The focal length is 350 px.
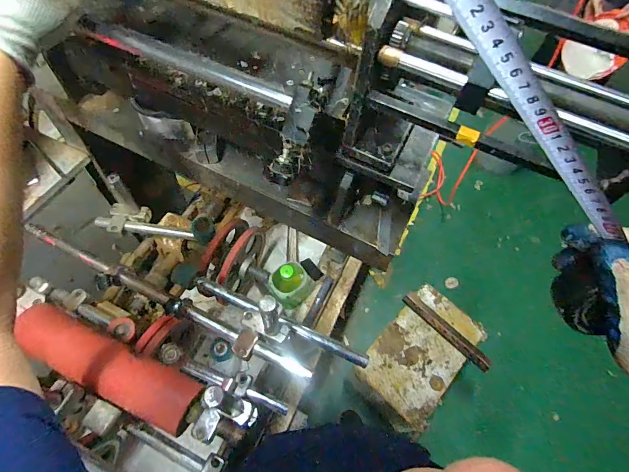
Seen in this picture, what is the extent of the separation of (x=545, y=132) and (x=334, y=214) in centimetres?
33.0

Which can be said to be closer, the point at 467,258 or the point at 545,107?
the point at 545,107

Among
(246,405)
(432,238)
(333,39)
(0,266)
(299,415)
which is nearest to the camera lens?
(0,266)

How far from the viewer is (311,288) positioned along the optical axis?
101.9 cm

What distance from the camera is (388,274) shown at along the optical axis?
176.8 centimetres

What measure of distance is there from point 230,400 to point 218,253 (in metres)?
0.35

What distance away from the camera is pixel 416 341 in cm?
136.2

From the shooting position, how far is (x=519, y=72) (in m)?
0.19

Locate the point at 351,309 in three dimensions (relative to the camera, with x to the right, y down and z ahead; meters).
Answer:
(0.173, 0.345, 1.661)

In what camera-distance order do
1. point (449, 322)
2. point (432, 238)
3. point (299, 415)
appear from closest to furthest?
point (299, 415), point (449, 322), point (432, 238)

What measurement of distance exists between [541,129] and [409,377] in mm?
1254

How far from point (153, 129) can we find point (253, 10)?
12.24 inches

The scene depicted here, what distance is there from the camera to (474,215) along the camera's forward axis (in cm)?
188.1

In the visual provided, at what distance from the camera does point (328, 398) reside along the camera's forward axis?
1.43m

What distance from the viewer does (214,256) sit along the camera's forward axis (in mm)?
808

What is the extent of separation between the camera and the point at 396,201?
547 mm

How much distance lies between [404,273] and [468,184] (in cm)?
59.5

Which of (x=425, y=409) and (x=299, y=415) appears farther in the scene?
(x=425, y=409)

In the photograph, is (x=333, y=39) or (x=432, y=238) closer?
(x=333, y=39)

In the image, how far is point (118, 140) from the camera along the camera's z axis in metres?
0.65

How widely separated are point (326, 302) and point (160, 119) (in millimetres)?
667

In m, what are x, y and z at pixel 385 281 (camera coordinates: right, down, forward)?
(0.350, 0.225, 1.752)

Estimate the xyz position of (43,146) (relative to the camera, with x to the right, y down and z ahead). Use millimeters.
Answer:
(-584, -193, 762)
